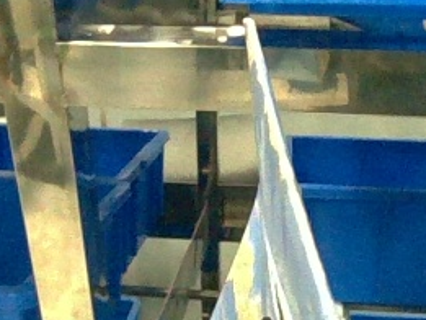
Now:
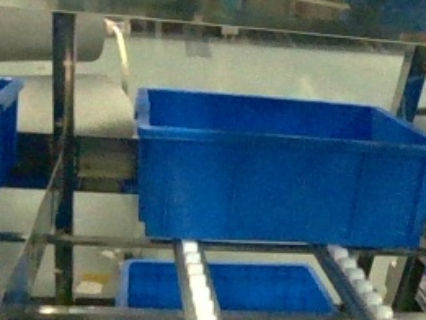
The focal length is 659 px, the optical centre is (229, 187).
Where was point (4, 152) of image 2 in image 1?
[149, 206]
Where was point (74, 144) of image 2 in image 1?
[218, 194]
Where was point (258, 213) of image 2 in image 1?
[410, 274]
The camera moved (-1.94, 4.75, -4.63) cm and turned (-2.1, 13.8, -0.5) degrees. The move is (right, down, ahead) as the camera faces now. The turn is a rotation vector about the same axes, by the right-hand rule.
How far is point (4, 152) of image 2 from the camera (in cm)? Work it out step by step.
Same point in image 1: (149, 206)
Lens distortion: small
Corrected for the turn = (149, 206) rotated by (2.1, -13.8, 0.5) degrees = (-20, 181)
Parallax in y = 181 - 152 = 29 px
Pixels from centre = 181 - 187 = -6 px
Depth = (focal length · move down - pixels from centre · move ahead) / parallax = (659 · 4.75 - (-6) · (-4.63)) / 29 = (3130.25 - 27.78) / 29 = 3102.47 / 29 = 107.0 cm
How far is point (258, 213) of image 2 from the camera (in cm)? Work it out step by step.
Same point in image 1: (410, 274)
Lens distortion: small
Corrected for the turn = (410, 274) rotated by (2.1, -13.8, 0.5) degrees = (246, 248)
Parallax in y = 248 - 213 = 35 px
Pixels from centre = 248 - 187 = 61 px
Depth = (focal length · move down - pixels from centre · move ahead) / parallax = (659 · 4.75 - 61 · (-4.63)) / 35 = (3130.25 - (-282.43)) / 35 = 3412.68 / 35 = 97.5 cm
